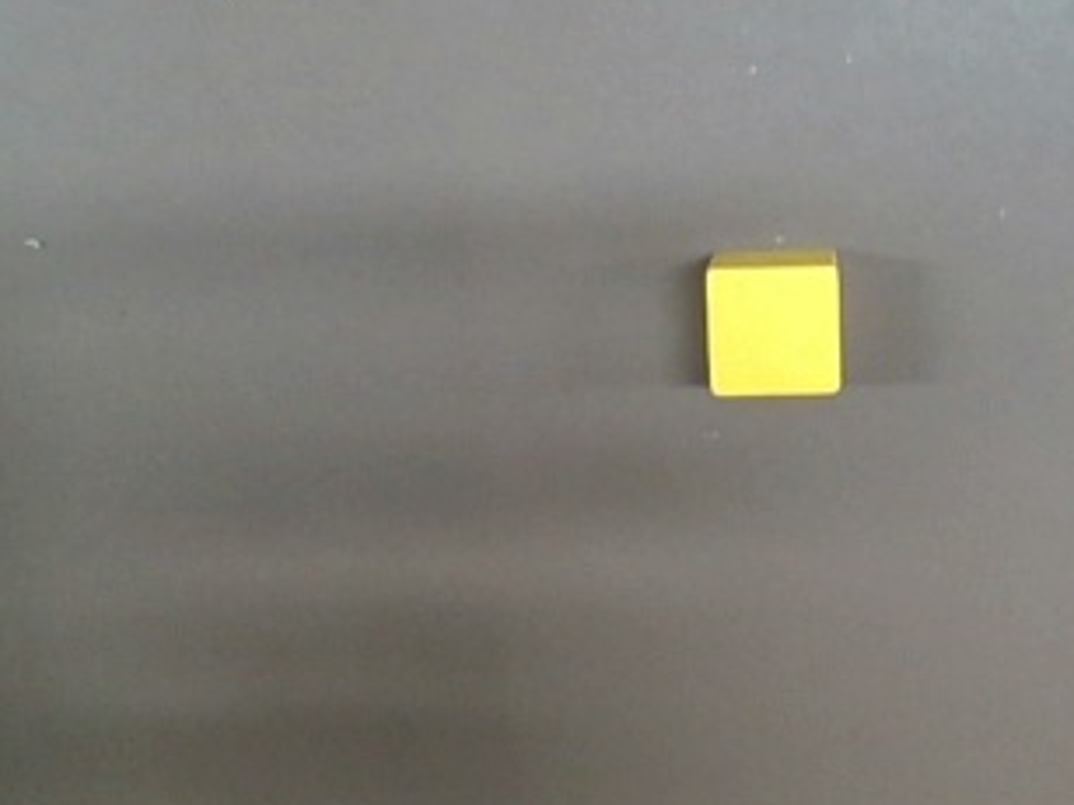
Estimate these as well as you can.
The scene depth at the block at (x=774, y=302) is 515 mm.
Measured across, the block at (x=774, y=302) comes to 49 mm.
